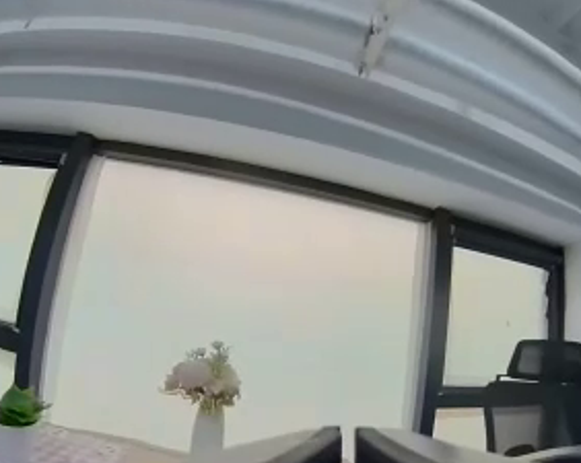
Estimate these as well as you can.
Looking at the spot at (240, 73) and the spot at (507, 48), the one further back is the spot at (240, 73).
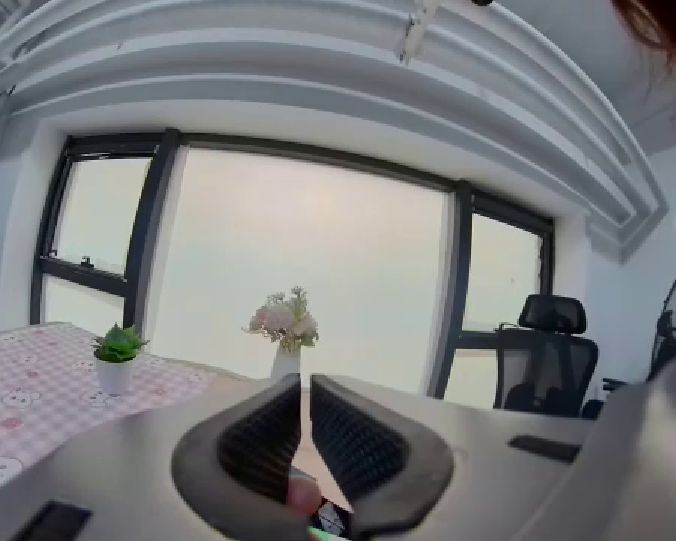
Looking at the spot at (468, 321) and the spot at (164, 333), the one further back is the spot at (468, 321).
